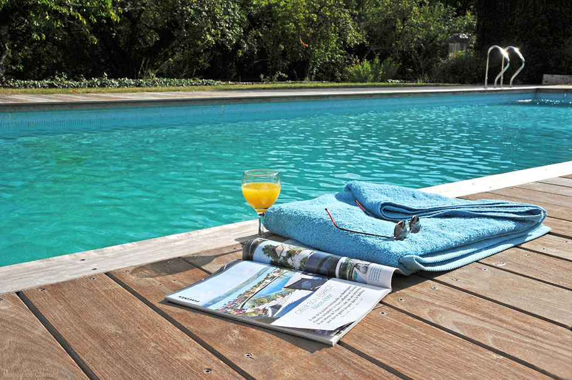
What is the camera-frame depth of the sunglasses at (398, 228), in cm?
162.1
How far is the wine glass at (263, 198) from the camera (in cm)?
157.2
